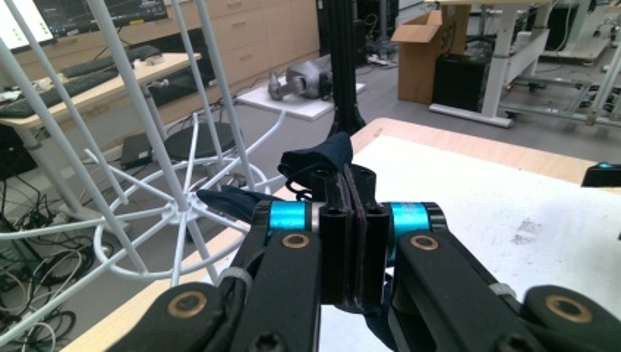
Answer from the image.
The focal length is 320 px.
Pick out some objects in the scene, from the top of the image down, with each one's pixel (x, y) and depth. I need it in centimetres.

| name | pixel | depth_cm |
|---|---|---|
| black computer tower | [560, 22] | 270.1 |
| black computer tower | [359, 27] | 317.0 |
| wooden drawer cabinet | [239, 30] | 267.7 |
| cardboard box | [421, 40] | 196.7 |
| black keyboard | [144, 52] | 153.5 |
| wooden drawer cabinet | [251, 60] | 287.0 |
| black computer tower | [460, 79] | 201.9 |
| wooden desk | [88, 101] | 110.3 |
| black keyboard | [22, 107] | 104.3 |
| black computer tower | [15, 160] | 199.3 |
| wooden desk | [560, 167] | 52.8 |

